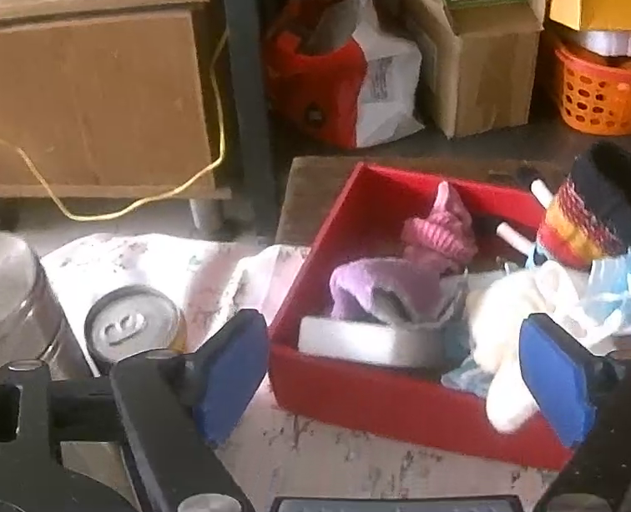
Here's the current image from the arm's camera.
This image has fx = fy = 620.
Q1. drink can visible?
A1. yes

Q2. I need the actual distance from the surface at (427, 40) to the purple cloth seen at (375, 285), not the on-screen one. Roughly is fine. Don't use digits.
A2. fifty-three centimetres

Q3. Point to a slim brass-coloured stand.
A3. not visible

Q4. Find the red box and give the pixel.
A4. (399, 411)

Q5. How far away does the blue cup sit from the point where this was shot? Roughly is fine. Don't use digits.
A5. can't see any blue cup

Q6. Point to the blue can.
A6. no blue can in view

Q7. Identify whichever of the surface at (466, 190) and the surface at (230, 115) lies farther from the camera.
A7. the surface at (230, 115)

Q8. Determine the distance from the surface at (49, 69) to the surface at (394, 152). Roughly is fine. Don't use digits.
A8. forty-five centimetres

